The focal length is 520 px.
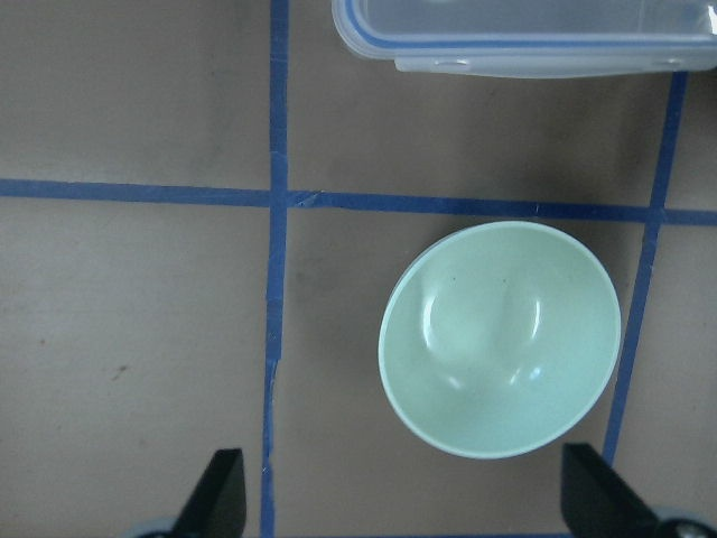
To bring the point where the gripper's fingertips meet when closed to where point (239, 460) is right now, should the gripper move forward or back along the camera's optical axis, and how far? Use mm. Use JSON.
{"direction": "back", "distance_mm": 21}

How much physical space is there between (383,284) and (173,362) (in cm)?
14.2

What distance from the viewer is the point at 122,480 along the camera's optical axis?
1.135ft

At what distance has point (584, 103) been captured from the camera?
1.019ft

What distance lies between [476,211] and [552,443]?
17.7cm

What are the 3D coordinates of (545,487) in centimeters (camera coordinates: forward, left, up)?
(37.6, -13.3, -15.7)

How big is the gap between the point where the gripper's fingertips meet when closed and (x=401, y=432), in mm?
203

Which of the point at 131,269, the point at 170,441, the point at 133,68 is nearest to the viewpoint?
the point at 133,68

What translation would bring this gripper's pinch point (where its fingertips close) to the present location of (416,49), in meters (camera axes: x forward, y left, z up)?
(0.065, -0.012, 0.152)

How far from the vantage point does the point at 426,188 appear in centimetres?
31.6

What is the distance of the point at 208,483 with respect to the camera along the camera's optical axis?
124 millimetres

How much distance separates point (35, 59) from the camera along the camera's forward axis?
28.1 cm

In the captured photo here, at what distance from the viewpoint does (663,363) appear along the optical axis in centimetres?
35.9

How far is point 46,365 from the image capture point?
323 millimetres

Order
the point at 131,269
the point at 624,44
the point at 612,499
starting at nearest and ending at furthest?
the point at 612,499 → the point at 624,44 → the point at 131,269

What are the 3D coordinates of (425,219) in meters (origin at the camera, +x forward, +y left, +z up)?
(0.320, -0.039, 0.031)

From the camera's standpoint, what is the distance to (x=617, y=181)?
324 mm

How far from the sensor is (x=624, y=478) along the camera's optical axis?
0.379 m

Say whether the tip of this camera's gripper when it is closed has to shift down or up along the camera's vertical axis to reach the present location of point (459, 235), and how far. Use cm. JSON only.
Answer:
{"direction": "up", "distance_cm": 7.5}

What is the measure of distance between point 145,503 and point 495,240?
0.289 metres

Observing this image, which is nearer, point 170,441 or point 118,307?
point 118,307

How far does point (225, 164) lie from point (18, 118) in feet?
0.376

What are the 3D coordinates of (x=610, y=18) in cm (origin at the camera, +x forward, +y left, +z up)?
(29.8, -14.3, 14.4)

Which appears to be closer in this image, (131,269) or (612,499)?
(612,499)

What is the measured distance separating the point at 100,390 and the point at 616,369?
342mm

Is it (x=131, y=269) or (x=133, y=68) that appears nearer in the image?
(x=133, y=68)

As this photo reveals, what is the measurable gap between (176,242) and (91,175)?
0.060 meters
